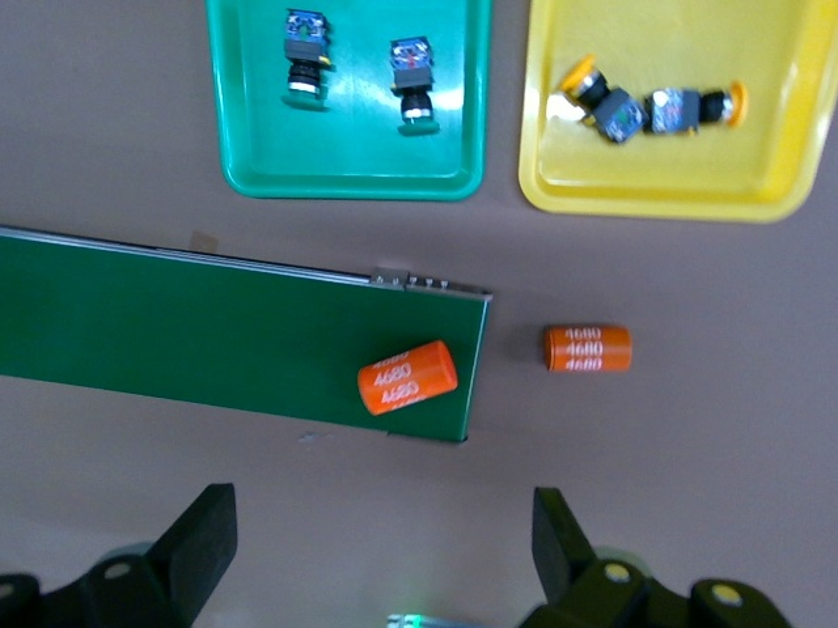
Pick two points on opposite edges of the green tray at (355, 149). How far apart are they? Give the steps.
Actual size ≈ 25.1 cm
Opposite edges: (216, 100), (486, 100)
Size in pixels = 486 - 216 = 270 px
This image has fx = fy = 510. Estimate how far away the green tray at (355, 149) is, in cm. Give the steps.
Depth = focal length · actual size / size in pixels = 510 · 25.1 / 270 = 47.4 cm
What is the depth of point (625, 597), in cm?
9.7
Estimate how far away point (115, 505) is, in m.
0.654
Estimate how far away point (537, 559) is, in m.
0.141
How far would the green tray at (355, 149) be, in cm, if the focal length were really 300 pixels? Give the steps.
Depth = focal length · actual size / size in pixels = 300 · 25.1 / 270 = 27.9 cm
